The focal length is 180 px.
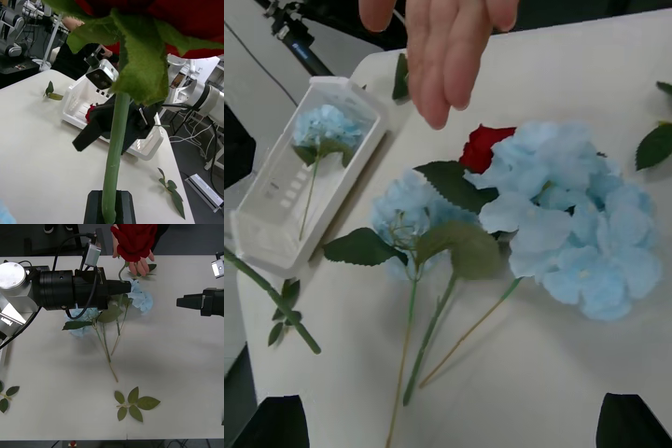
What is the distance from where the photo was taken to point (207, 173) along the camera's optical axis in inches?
101.24

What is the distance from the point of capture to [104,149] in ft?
2.052

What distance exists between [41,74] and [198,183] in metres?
2.023

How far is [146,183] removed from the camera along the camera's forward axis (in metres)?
0.582

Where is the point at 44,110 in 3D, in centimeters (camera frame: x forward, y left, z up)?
(64.7, 23.9, 0.4)

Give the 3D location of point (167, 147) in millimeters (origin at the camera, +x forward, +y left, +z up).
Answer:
(869, -262, -165)

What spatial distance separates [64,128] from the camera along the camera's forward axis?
0.619m

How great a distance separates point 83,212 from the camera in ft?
1.326

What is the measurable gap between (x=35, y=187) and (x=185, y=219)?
427 millimetres

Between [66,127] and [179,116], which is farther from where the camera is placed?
[179,116]

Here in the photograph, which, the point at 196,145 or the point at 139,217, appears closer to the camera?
the point at 139,217

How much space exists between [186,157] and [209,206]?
0.785m

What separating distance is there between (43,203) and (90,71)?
28.7cm

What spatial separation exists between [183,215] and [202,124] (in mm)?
4103

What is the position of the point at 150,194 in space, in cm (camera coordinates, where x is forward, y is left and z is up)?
(54.7, -11.2, -24.4)

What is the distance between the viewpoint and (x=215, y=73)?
506.4 cm

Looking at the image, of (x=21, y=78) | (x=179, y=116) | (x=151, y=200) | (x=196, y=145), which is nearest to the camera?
(x=151, y=200)

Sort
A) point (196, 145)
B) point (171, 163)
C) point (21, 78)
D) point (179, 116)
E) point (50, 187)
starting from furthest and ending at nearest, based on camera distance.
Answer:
1. point (179, 116)
2. point (196, 145)
3. point (21, 78)
4. point (171, 163)
5. point (50, 187)

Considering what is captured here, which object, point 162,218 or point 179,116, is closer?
point 162,218

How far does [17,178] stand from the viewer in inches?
15.58

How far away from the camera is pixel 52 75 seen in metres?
0.933

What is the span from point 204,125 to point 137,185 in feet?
13.592

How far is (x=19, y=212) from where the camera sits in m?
0.344
